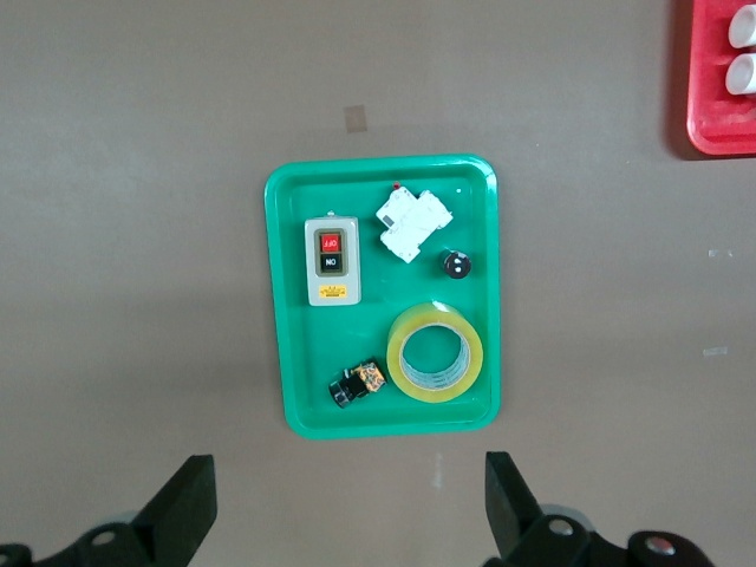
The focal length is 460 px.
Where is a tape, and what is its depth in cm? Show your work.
Position in the image: (440, 386)
Endpoints: (398, 387), (465, 320)
Size in the image = sqrt((465 - 398)**2 + (387 - 320)**2) = 95 px
Real size ~ 10.9 cm
Distance = focal length * real size / size in the image = 460 * 10.9 / 95 = 52.8 cm
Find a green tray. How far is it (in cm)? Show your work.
Position in the image: (324, 341)
Endpoints: (378, 159), (394, 434)
Size in the image = sqrt((394 - 378)**2 + (434 - 159)**2) = 275 px
Real size ~ 33.3 cm
Distance = focal length * real size / size in the image = 460 * 33.3 / 275 = 55.7 cm
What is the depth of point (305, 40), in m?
0.516
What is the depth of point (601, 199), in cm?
55.3
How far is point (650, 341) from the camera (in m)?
0.585
